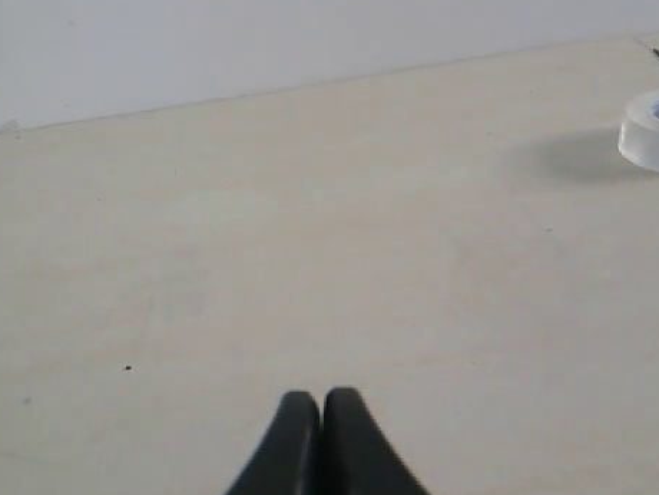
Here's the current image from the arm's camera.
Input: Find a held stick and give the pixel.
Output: The camera can't see the held stick from here.
